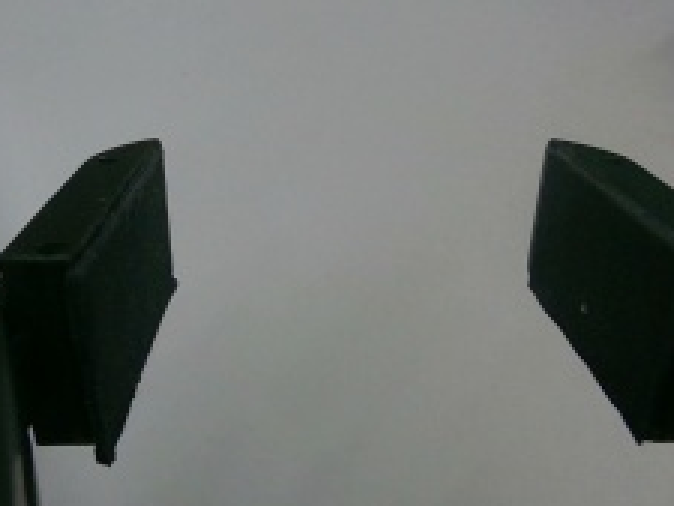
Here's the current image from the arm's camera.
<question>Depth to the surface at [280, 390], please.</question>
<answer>21.1 cm</answer>
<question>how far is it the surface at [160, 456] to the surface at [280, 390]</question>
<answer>4.1 cm</answer>
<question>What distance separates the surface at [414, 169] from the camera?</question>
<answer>27.9 cm</answer>
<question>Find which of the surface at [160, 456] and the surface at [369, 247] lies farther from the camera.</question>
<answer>the surface at [369, 247]</answer>
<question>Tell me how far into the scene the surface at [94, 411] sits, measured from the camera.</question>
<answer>8.0 cm</answer>
